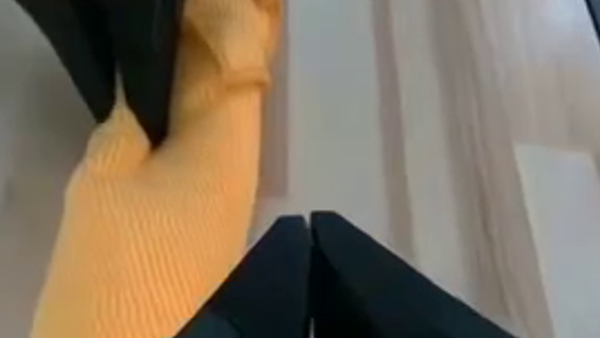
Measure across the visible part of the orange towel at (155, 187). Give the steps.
Real span ≈ 5.7 cm
Opposite edges: (80, 168), (251, 213)
Span in pixels = √((251 − 80)² + (213 − 168)²) = 177 px
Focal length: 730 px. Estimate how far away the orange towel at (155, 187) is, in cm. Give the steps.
Depth = focal length × real span / span in pixels = 730 × 5.7 / 177 = 23.5 cm
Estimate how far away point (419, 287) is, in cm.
7.8
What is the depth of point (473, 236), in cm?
25.8
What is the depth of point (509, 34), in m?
0.326
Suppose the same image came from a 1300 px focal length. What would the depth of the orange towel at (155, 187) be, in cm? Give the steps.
Depth = focal length × real span / span in pixels = 1300 × 5.7 / 177 = 41.9 cm
